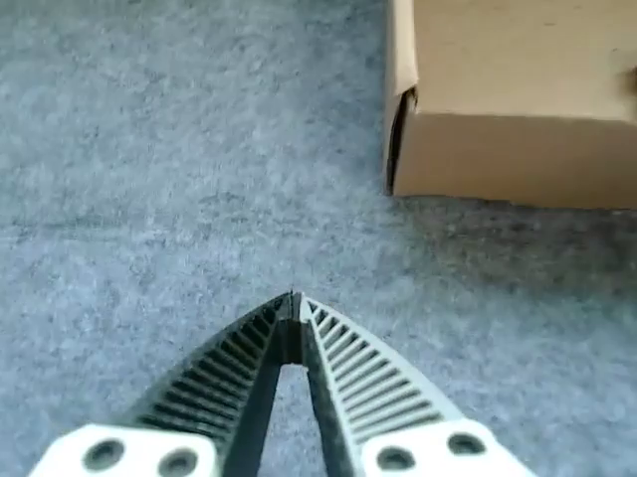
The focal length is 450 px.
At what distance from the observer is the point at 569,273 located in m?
0.165

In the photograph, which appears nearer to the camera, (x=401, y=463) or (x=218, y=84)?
(x=401, y=463)

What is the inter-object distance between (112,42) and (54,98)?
0.130 ft

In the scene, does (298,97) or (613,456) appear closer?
(613,456)

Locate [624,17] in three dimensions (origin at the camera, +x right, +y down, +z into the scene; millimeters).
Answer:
(140, -97, 200)

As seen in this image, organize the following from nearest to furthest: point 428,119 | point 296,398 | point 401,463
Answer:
1. point 401,463
2. point 428,119
3. point 296,398

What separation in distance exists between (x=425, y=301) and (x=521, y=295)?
3.4 cm

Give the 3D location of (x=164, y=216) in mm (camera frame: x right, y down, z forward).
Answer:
(-59, -7, 183)

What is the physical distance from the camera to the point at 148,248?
0.583 ft

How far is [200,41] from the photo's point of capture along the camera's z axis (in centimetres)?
21.6

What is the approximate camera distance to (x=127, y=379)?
16.0cm

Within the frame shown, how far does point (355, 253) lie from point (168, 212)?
7.8 cm

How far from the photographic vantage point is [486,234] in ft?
0.564

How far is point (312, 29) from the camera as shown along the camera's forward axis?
0.215 m

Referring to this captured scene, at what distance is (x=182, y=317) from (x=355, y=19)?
0.157m

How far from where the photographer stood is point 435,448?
73 mm

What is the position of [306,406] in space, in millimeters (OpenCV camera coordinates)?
(-2, 59, 153)

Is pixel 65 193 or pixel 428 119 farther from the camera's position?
pixel 65 193

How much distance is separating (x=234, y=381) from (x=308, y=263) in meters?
0.081

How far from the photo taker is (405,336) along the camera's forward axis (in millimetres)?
160

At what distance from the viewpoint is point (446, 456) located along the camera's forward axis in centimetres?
7.1

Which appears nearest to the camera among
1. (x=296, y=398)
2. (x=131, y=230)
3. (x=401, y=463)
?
(x=401, y=463)

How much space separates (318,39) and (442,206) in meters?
0.100
